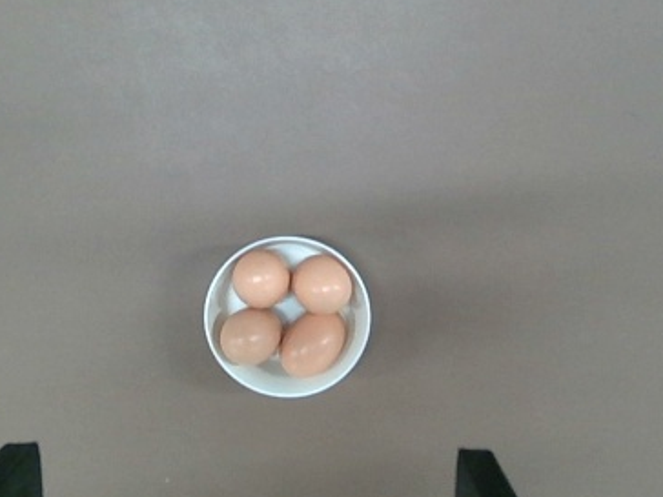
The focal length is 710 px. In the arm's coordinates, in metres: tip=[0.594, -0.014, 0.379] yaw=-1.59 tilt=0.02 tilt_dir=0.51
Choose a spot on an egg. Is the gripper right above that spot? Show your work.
Egg: at (316, 339)
Going straight down, the gripper lands at: (285, 241)
Offset right in the image ~ 0.021 m
Offset up in the image ~ -0.070 m
Image right, in the arm's axes = (cos(yaw), sin(yaw)) = (cos(-1.59), sin(-1.59)) = (-0.019, -1.000)
Image up, in the arm's axes = (-sin(yaw), cos(yaw)) = (1.000, -0.019)
Move = offset right * image right + offset up * image up = 0.021 * (-0.019, -1.000) + (-0.070) * (1.000, -0.019) = (-0.070, -0.020) m
New position = tip + move = (0.594, -0.014) + (-0.070, -0.020) = (0.524, -0.034) m
Length of the move = sqrt((-0.070)**2 + (-0.020)**2) = 0.073 m
Lined up (within 0.02 m)? 0.073 >= 0.02, so no
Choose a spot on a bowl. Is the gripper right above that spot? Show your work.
Bowl: at (266, 377)
Going straight down, the gripper lands at: (285, 241)
Offset right in the image ~ -0.015 m
Offset up in the image ~ -0.103 m
Image right, in the arm's axes = (cos(yaw), sin(yaw)) = (cos(-1.59), sin(-1.59)) = (-0.019, -1.000)
Image up, in the arm's axes = (-sin(yaw), cos(yaw)) = (1.000, -0.019)
Move = offset right * image right + offset up * image up = -0.015 * (-0.019, -1.000) + (-0.103) * (1.000, -0.019) = (-0.103, 0.017) m
New position = tip + move = (0.594, -0.014) + (-0.103, 0.017) = (0.491, 0.003) m
Length of the move = sqrt((-0.103)**2 + 0.017**2) = 0.104 m
Lined up (within 0.02 m)? 0.104 >= 0.02, so no
